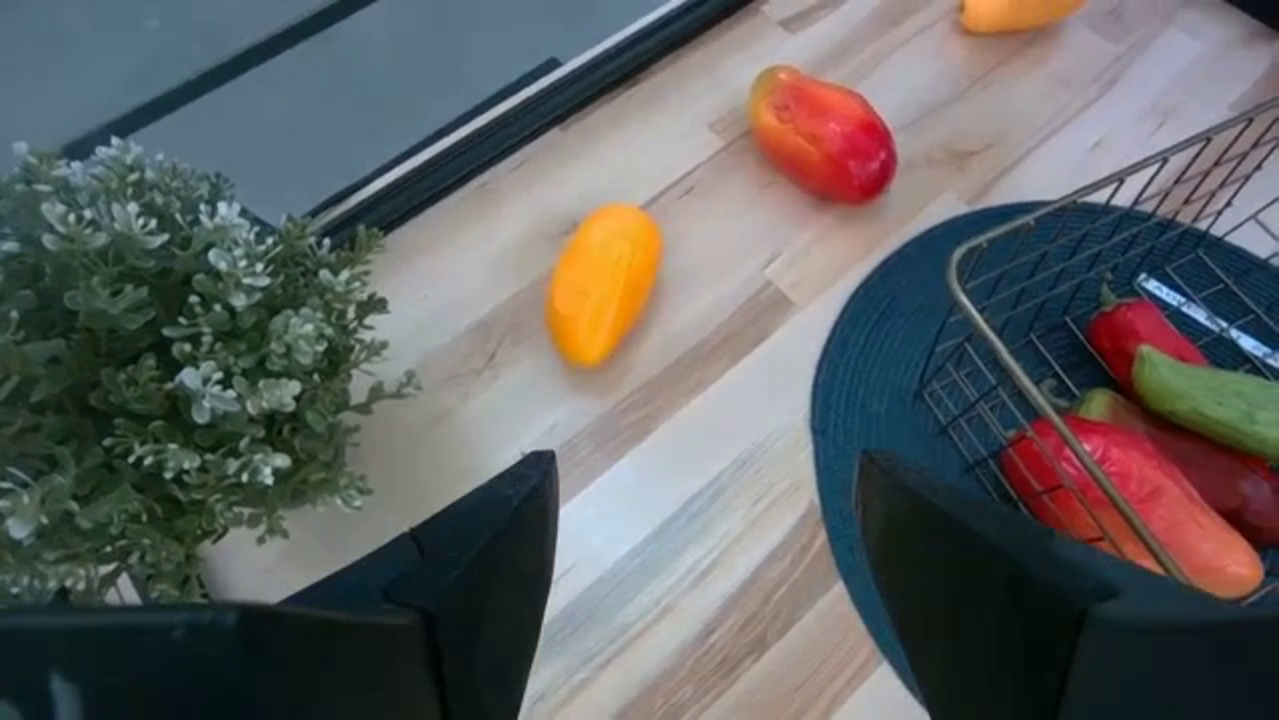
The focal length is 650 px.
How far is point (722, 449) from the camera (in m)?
0.388
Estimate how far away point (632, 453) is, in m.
0.387
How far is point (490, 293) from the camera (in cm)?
42.9
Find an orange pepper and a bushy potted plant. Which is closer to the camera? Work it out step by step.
Orange pepper: at (610, 259), depth ≈ 38.3 cm
Bushy potted plant: at (188, 341), depth ≈ 22.6 cm
Comparison: 22.6 < 38.3
Closer: bushy potted plant
